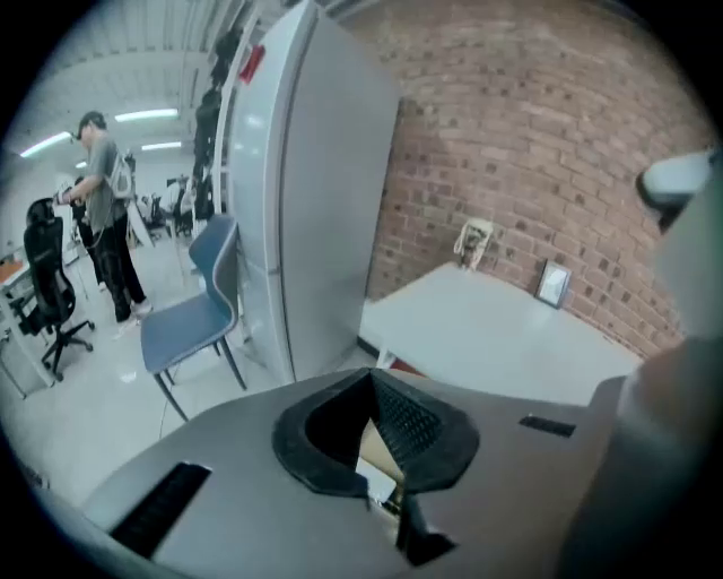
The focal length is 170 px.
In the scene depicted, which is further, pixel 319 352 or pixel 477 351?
pixel 319 352

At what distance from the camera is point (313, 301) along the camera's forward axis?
0.664 m

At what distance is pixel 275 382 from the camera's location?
32.62 inches

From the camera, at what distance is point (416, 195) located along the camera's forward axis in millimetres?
692

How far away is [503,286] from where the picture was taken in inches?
20.01

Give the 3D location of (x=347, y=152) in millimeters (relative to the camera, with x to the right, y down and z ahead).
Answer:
(-57, -456, 483)

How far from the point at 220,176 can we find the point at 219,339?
694 mm

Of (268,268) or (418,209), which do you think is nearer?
(268,268)

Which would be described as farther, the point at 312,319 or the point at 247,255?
the point at 312,319

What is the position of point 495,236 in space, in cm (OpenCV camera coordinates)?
(50.3, -19.5, 54.7)

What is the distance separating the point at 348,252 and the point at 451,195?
0.494 metres

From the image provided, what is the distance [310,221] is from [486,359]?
55.5cm

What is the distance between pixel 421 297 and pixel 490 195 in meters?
0.541

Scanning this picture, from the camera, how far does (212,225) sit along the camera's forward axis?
562 millimetres

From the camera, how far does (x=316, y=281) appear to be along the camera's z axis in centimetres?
63.5

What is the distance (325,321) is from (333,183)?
0.578 metres

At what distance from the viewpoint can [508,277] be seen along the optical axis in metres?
0.551

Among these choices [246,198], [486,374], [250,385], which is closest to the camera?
[486,374]

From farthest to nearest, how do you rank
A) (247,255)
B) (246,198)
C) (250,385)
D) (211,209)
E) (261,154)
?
1. (250,385)
2. (211,209)
3. (247,255)
4. (246,198)
5. (261,154)

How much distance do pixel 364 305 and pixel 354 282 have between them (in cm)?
24.3

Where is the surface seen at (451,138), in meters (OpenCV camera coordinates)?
(0.354, -0.608, 0.516)

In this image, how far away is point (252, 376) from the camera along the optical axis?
0.829m

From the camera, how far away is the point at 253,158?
0.347 meters
